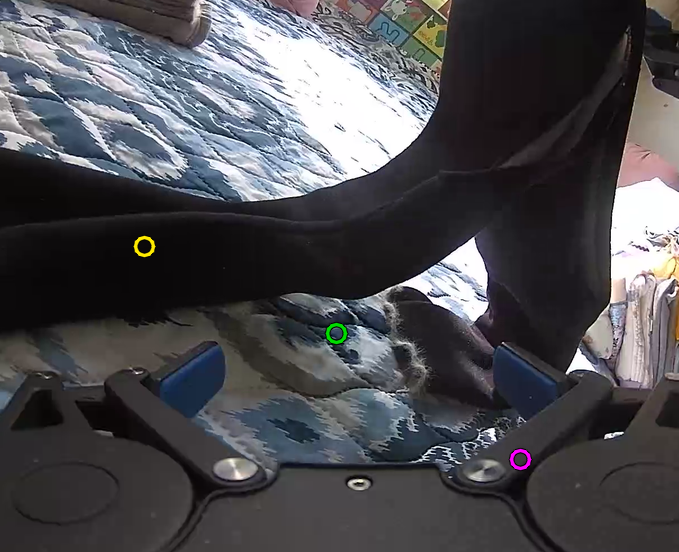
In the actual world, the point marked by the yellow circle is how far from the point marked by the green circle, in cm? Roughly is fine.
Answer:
13 cm.
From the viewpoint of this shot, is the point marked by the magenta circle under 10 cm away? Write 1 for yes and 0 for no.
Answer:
1
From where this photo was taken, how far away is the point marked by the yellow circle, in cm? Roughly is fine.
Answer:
15 cm.
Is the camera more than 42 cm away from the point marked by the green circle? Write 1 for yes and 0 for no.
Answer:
0
